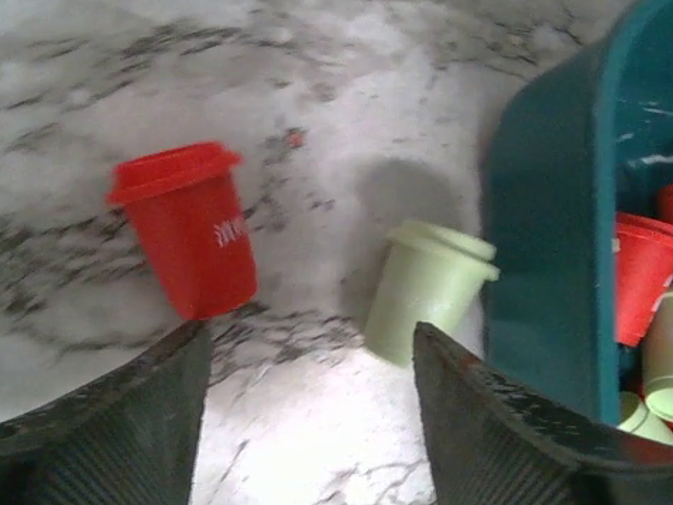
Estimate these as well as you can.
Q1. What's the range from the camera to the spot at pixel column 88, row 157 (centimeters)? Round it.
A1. 16 cm

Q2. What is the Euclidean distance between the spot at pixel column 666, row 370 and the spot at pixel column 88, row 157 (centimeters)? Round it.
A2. 20 cm

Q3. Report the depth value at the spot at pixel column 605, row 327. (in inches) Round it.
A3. 5 in

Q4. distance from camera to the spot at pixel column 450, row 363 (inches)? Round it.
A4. 4 in

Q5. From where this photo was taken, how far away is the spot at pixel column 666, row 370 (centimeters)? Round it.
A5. 19 cm

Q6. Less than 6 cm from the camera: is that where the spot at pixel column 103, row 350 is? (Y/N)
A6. N

